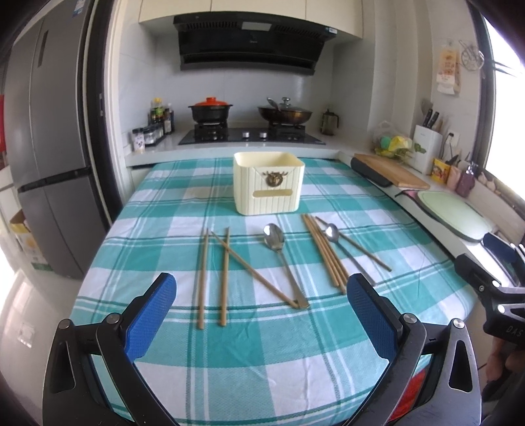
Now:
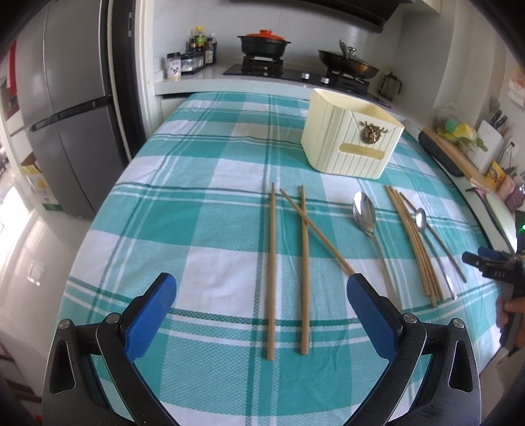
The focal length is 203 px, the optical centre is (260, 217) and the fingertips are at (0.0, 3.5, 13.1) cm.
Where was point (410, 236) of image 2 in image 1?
[319, 246]
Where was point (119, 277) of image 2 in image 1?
[113, 291]
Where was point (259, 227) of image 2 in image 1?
[197, 256]
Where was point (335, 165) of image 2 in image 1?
[254, 208]
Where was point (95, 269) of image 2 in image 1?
[96, 289]
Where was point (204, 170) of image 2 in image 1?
[163, 225]
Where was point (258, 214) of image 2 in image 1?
[197, 249]
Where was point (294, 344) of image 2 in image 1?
[217, 320]
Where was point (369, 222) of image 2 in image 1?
[277, 243]
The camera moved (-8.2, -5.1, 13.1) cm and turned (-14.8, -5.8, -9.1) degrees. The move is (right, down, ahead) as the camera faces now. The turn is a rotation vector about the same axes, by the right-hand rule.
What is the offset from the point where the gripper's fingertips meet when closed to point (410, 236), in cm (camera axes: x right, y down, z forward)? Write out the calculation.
Match in image 1: (319, 246)
Lens distortion: too large to triangulate
Depth: about 25.5 cm
Right of the camera: about 23.7 cm
Down from the camera: about 3.1 cm
From the fingertips = (right, down, depth) - fingertips = (23.7, 3.1, 25.5) - (0.0, 3.5, 13.1) = (23.7, -0.4, 12.4) cm
Would closing now pinch that exact spot? no
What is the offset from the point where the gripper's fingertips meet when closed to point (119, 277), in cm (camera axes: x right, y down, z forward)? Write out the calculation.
Match in image 1: (113, 291)
Lens distortion: too large to triangulate
Depth: about 17.7 cm
Right of the camera: about -15.5 cm
Down from the camera: about 6.6 cm
From the fingertips = (right, down, depth) - fingertips = (-15.5, 6.6, 17.7) - (0.0, 3.5, 13.1) = (-15.5, 3.1, 4.6) cm
Would closing now pinch that exact spot? no
